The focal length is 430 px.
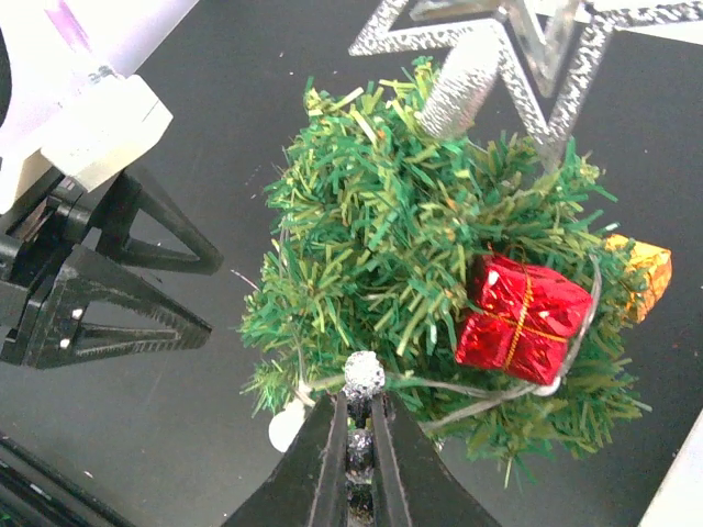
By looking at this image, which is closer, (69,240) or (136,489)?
(69,240)

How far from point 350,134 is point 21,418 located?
451mm

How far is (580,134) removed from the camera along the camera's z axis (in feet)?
1.532

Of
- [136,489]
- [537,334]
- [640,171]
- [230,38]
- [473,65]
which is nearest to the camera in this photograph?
[473,65]

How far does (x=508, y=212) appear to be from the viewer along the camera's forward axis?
14.9cm

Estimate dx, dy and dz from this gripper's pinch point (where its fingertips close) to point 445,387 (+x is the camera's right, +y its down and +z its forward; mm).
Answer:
(31, 9, 52)

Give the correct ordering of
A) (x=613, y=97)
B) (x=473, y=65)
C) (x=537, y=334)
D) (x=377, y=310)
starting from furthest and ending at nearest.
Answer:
(x=613, y=97), (x=377, y=310), (x=537, y=334), (x=473, y=65)

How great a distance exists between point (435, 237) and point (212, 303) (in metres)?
0.356

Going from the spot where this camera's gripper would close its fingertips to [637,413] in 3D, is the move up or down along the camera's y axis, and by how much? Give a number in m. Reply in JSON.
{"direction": "down", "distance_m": 0.025}

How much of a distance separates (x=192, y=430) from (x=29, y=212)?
26.2 cm

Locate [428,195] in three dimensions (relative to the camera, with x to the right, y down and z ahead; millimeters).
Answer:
(23, -19, 120)

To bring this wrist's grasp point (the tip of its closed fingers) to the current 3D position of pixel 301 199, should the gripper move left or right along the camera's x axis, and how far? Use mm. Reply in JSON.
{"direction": "left", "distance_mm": 23}

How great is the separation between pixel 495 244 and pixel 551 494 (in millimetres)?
279

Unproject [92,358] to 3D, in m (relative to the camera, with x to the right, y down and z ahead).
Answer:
(-0.124, 0.046, 0.208)

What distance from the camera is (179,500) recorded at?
360 mm

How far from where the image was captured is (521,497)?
0.331 metres

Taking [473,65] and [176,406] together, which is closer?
[473,65]

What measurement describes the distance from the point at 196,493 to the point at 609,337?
34.2 cm

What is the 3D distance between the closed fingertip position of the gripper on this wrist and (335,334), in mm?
70

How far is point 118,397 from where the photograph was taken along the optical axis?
15.94 inches

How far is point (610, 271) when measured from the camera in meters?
0.164

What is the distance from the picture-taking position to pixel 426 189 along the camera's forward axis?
0.397 feet

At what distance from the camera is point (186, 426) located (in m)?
0.386

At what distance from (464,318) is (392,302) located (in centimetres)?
2.7

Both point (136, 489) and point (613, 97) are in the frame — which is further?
point (613, 97)

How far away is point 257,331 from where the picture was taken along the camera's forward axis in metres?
0.223

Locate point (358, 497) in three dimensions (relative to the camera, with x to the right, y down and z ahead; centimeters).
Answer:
(0.2, 4.5, 8.2)
